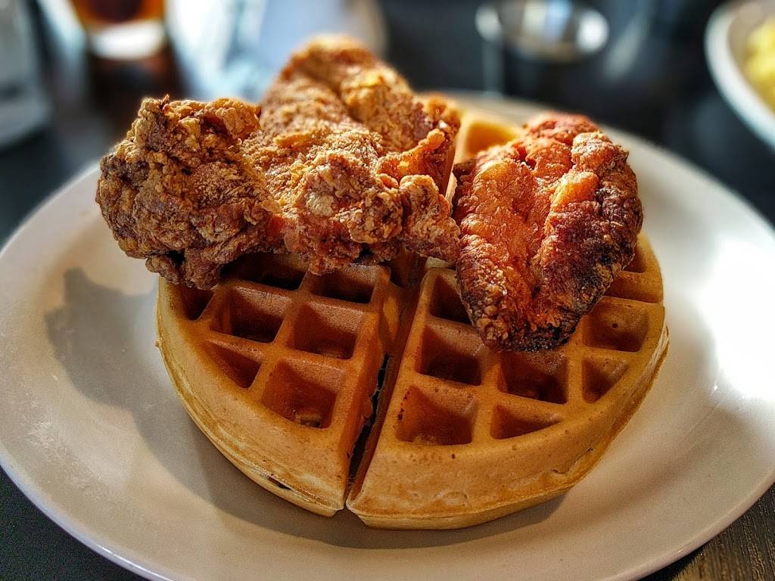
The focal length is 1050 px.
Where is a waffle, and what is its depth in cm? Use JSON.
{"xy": [428, 373], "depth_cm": 39.4}
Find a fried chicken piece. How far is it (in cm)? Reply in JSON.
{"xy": [286, 170], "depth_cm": 38.5}
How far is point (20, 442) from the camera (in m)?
0.38
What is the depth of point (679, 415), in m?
0.41
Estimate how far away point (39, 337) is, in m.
0.42
